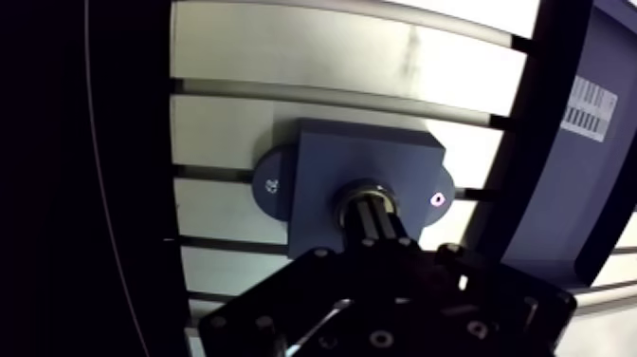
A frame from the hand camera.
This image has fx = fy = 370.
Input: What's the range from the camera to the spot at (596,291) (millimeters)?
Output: 285 mm
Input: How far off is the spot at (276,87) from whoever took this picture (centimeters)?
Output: 18.7 cm
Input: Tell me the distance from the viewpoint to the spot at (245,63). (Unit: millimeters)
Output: 175 mm
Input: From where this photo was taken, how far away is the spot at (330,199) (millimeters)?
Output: 186 mm
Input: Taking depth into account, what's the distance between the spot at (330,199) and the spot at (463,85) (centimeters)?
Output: 9.7 cm
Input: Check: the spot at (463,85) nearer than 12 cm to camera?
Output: nope
